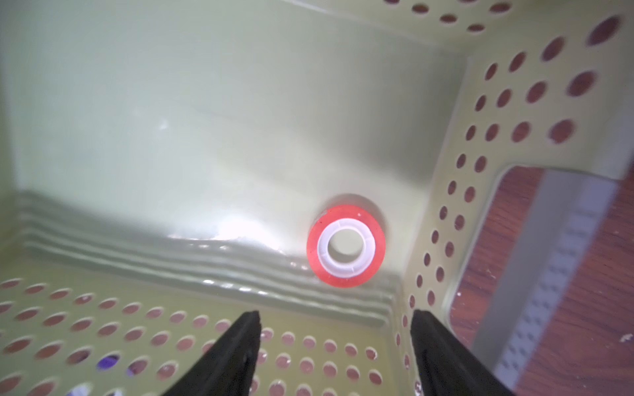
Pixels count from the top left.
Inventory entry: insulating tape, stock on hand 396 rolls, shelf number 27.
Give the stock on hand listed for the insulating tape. 396 rolls
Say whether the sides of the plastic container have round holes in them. Yes, the container's sides have rows of round holes.
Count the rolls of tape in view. One roll
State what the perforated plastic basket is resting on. The basket is resting on a reddish-brown wood-look surface.
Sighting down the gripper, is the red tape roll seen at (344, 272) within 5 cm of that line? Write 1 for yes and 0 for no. 1
